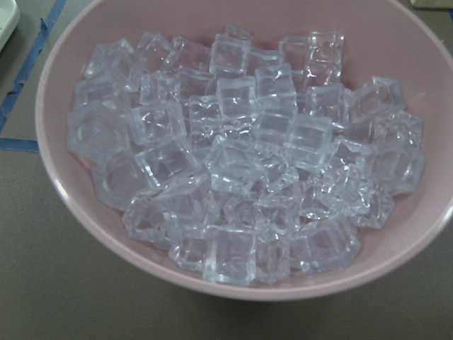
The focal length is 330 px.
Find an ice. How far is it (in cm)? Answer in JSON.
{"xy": [156, 120], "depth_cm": 18.4}
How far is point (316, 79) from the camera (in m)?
0.221
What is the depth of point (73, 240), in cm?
21.6
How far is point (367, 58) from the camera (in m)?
0.210
